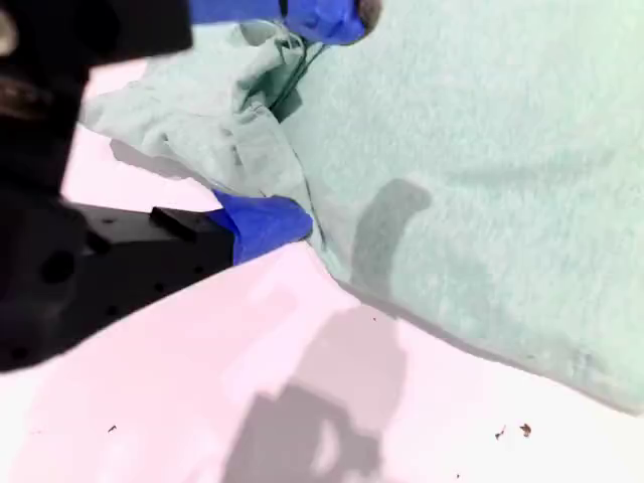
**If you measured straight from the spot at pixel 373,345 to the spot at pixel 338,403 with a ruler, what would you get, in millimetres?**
As the crow flies, the spot at pixel 373,345 to the spot at pixel 338,403 is 23 mm.

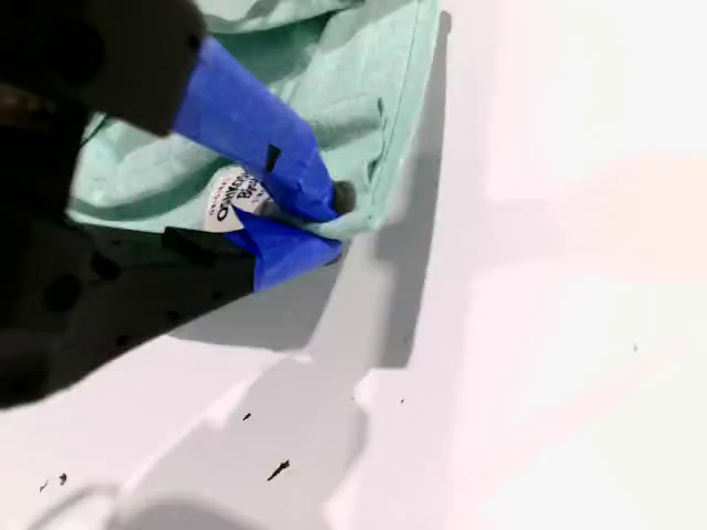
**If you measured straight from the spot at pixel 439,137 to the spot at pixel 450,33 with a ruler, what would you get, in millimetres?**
As the crow flies, the spot at pixel 439,137 to the spot at pixel 450,33 is 49 mm.

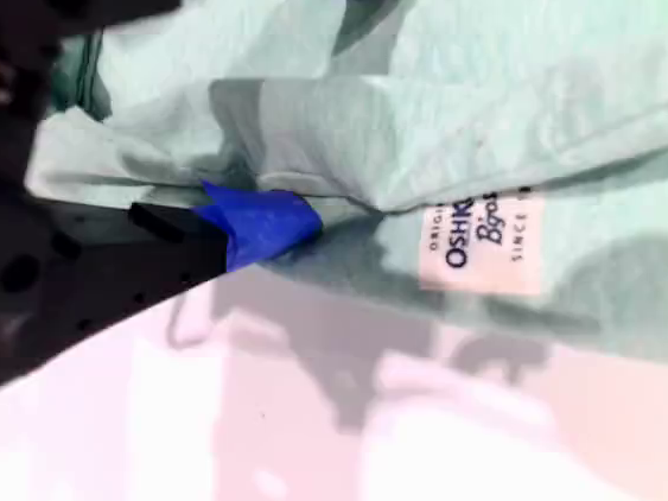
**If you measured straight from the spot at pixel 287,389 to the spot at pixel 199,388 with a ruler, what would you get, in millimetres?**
As the crow flies, the spot at pixel 287,389 to the spot at pixel 199,388 is 35 mm.

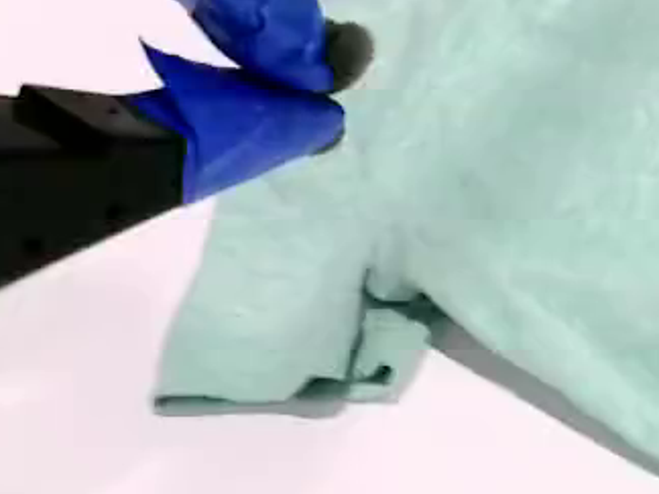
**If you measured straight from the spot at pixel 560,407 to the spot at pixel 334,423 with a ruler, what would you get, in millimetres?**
As the crow flies, the spot at pixel 560,407 to the spot at pixel 334,423 is 47 mm.

